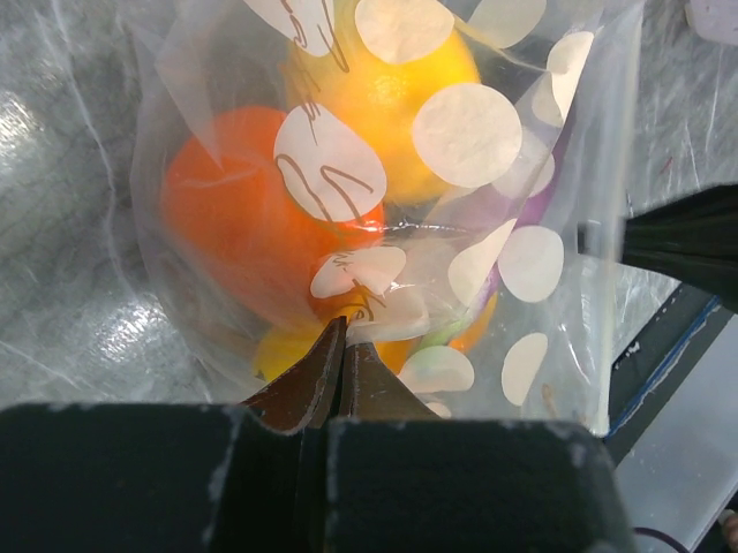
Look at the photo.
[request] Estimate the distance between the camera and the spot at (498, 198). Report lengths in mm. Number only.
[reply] 148
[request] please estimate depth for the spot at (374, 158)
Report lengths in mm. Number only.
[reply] 143
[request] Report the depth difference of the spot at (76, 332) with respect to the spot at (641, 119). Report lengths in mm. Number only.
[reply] -137
